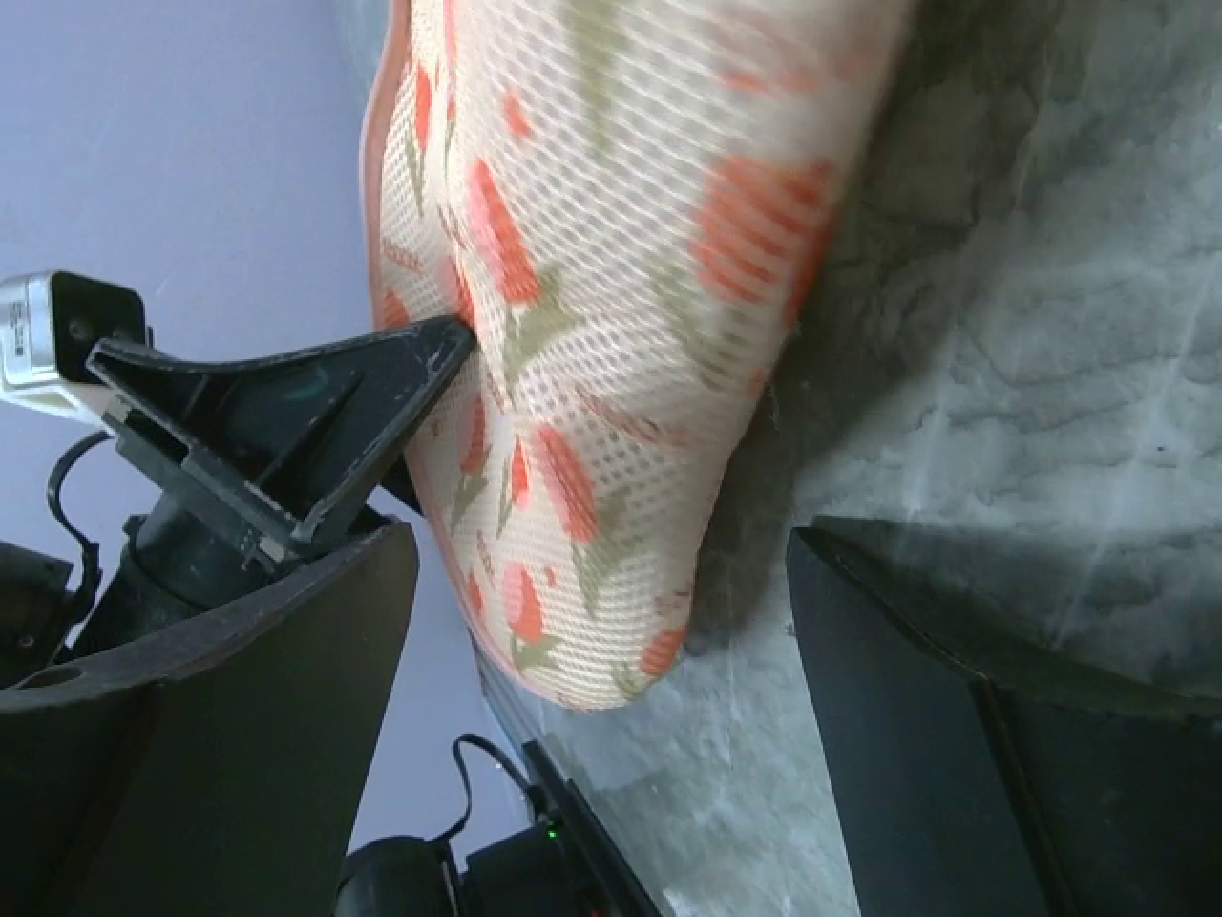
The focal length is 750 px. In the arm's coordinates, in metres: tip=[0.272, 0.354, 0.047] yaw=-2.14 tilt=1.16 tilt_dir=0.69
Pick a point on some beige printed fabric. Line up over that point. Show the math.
Beige printed fabric: pixel (604, 180)
Going straight down, the gripper lands at: (606, 545)
Gap right in the image ≈ 0.008 m
Gap up in the image ≈ 0.073 m
Image right, in the arm's axes = (cos(yaw), sin(yaw)) = (cos(-2.14), sin(-2.14)) = (-0.539, -0.842)
Image up, in the arm's axes = (-sin(yaw), cos(yaw)) = (0.842, -0.539)
Move = gap right × image right + gap up × image up = 0.008 × (-0.539, -0.842) + 0.073 × (0.842, -0.539) = (0.057, -0.046) m
Target = tip + move = (0.272, 0.354) + (0.057, -0.046) = (0.329, 0.308) m
Length of the move = √(0.057² + (-0.046)²) = 0.073 m
Already lined up (within 0.02 m)? 0.073 ≥ 0.02, so no
